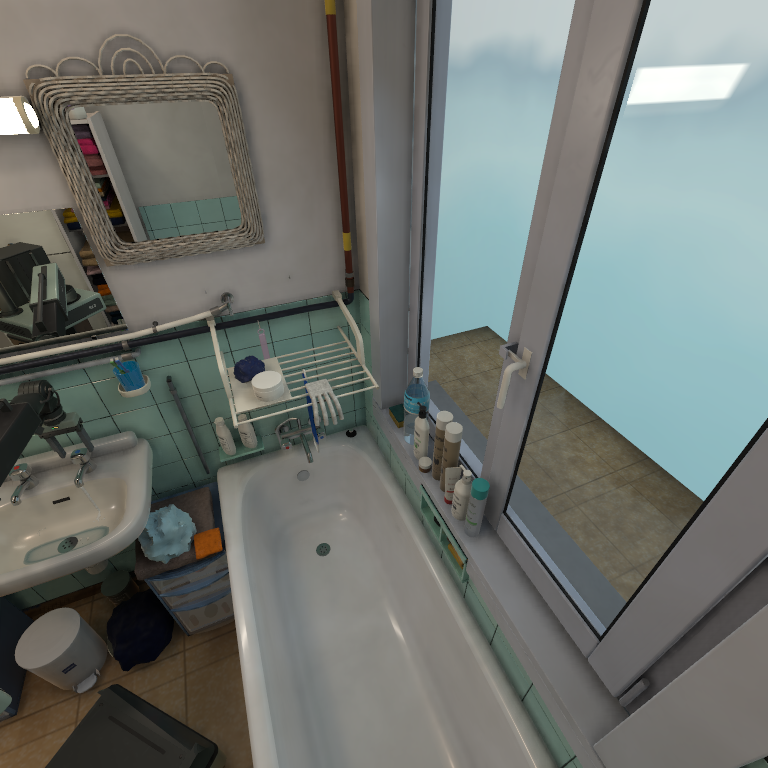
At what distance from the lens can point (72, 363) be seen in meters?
1.326

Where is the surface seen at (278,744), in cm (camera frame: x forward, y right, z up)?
(108.8, -27.9, -95.4)

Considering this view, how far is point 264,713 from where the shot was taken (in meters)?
1.120

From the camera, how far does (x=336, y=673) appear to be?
1542 millimetres

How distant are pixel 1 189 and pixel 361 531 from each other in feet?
5.742

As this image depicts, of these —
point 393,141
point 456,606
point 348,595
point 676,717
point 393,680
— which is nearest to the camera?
point 676,717

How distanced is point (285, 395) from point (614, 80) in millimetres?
1073

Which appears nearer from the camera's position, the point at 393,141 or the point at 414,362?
the point at 393,141

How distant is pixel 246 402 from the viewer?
1280mm

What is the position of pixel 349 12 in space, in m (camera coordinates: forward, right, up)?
(1.067, -0.090, 0.964)

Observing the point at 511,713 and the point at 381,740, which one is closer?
the point at 511,713

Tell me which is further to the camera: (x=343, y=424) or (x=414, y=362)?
(x=343, y=424)

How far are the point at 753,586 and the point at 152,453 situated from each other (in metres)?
1.722

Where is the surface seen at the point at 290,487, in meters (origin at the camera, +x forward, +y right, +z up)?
(1.927, -0.438, -0.485)

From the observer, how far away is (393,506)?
1659mm

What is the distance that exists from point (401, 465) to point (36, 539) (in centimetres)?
127.9

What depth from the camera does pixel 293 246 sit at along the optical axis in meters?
1.395

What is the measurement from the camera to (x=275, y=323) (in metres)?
1.524

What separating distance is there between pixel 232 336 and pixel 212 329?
12.8 centimetres

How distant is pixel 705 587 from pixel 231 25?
1.526 meters

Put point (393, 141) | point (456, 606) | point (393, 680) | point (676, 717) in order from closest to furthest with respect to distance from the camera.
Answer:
point (676, 717) → point (393, 141) → point (456, 606) → point (393, 680)

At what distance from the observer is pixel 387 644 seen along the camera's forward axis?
161.5 centimetres

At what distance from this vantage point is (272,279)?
4.697 ft
